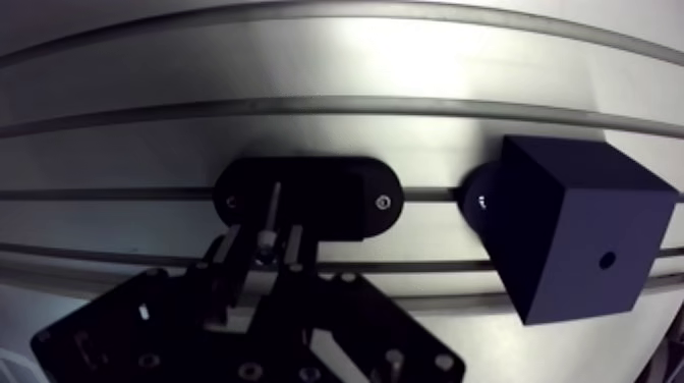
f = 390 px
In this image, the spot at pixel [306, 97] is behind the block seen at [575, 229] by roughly 5 cm.
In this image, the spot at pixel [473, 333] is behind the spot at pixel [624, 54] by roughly 8 cm.
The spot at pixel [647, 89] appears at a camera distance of 18 cm.
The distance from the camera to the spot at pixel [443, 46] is 18 cm.
